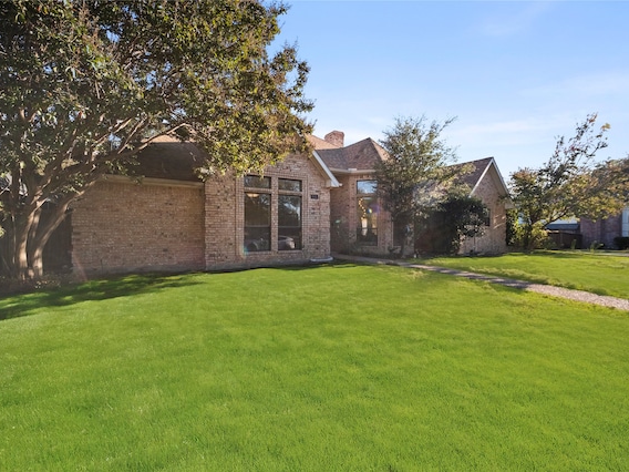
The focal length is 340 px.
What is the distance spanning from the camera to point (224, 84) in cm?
824

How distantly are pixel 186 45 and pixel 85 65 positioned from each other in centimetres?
191

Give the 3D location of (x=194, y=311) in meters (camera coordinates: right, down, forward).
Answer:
(-2.36, 1.48, 6.59)

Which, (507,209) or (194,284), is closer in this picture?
(194,284)

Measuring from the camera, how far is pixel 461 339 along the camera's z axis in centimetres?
497

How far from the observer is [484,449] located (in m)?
2.55

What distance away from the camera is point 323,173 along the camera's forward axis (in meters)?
15.0

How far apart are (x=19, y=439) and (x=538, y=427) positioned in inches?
166

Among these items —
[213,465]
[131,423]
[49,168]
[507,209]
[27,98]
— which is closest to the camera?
[213,465]

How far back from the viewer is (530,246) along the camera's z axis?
2297 centimetres

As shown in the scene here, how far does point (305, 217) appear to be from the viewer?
1464cm

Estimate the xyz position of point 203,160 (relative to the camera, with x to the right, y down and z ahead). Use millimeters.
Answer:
(-4372, -2972, 13171)

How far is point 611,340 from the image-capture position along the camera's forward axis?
16.5 ft

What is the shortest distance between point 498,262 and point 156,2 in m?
15.5

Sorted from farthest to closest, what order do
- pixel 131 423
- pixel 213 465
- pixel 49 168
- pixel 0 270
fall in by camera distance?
pixel 0 270
pixel 49 168
pixel 131 423
pixel 213 465

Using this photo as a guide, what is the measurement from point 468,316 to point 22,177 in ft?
37.2

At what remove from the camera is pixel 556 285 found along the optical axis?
957 cm

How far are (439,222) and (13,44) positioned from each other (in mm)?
17403

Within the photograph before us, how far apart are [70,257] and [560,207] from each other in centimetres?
2581

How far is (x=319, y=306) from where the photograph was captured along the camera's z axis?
7.01 m

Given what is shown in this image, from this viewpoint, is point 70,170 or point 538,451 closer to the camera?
point 538,451

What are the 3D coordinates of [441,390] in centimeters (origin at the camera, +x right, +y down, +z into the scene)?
(126, 154, 344)
